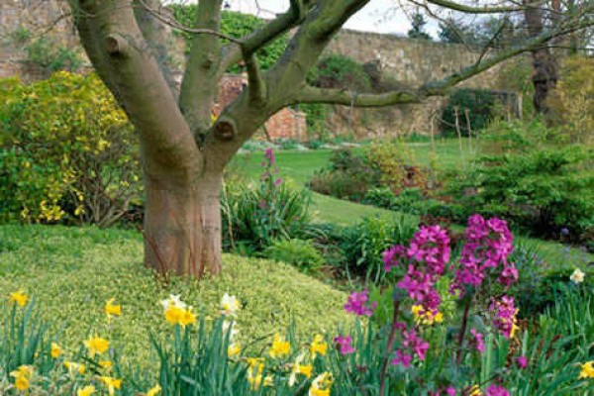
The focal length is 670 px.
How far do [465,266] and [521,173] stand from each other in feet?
23.4

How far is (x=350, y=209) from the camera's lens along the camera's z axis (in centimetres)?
974

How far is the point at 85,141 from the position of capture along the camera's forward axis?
7309 millimetres

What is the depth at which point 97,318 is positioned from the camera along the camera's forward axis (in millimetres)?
4113

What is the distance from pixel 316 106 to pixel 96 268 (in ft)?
59.7

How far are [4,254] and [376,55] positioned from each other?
22.2m

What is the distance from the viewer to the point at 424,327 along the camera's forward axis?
264 cm

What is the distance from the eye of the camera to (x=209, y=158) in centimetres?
468

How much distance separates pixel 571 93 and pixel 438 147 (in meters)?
6.96

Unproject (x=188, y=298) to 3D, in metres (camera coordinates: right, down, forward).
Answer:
(-0.71, 0.66, 4.36)

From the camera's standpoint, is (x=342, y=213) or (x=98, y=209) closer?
(x=98, y=209)

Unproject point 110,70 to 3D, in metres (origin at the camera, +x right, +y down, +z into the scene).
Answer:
(-1.09, -0.74, 3.89)

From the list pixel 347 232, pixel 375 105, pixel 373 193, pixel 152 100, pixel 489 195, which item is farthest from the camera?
pixel 373 193

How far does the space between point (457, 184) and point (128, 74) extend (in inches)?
256

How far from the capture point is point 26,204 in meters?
7.11

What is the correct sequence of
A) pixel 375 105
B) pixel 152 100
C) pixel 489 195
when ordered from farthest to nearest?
1. pixel 489 195
2. pixel 375 105
3. pixel 152 100

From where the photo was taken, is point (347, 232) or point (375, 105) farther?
point (347, 232)

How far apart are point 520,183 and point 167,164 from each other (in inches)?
212

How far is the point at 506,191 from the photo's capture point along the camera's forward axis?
8664 mm

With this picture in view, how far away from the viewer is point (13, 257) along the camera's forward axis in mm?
5559

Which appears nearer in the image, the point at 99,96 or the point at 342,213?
the point at 99,96

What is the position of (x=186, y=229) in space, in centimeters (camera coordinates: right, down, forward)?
(-78, 22, 468)

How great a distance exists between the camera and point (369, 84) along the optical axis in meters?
24.5
